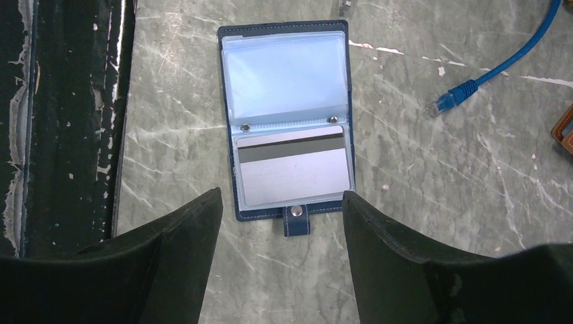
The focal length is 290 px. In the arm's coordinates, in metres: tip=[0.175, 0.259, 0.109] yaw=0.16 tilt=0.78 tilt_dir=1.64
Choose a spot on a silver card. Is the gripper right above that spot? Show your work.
Silver card: at (294, 169)
Spot straight below the gripper: (275, 173)
Gap right in the picture ≈ 0.015 m
Gap up in the picture ≈ 0.004 m
Picture right, in the arm's axes = (cos(yaw), sin(yaw)) = (cos(0.16), sin(0.16)) = (0.987, 0.159)
Picture up, in the arm's axes = (-sin(yaw), cos(yaw)) = (-0.159, 0.987)
Move = gap right * picture right + gap up * picture up = 0.015 * (0.987, 0.159) + 0.004 * (-0.159, 0.987) = (0.014, 0.006) m
New position = tip + move = (0.175, 0.259) + (0.014, 0.006) = (0.189, 0.265) m
Distance to move = sqrt(0.014^2 + 0.006^2) = 0.015 m
Lined up (within 0.02 m)? 0.015 < 0.02, so yes
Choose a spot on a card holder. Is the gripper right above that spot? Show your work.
Card holder: at (287, 121)
Spot straight below the gripper: (275, 173)
Gap right in the picture ≈ 0.010 m
Gap up in the picture ≈ 0.041 m
Picture right, in the arm's axes = (cos(yaw), sin(yaw)) = (cos(0.16), sin(0.16)) = (0.987, 0.159)
Picture up, in the arm's axes = (-sin(yaw), cos(yaw)) = (-0.159, 0.987)
Move = gap right * picture right + gap up * picture up = 0.010 * (0.987, 0.159) + 0.041 * (-0.159, 0.987) = (0.003, 0.042) m
New position = tip + move = (0.175, 0.259) + (0.003, 0.042) = (0.178, 0.301) m
Distance to move = sqrt(0.003^2 + 0.042^2) = 0.042 m
Lined up (within 0.02 m)? 0.042 >= 0.02, so no
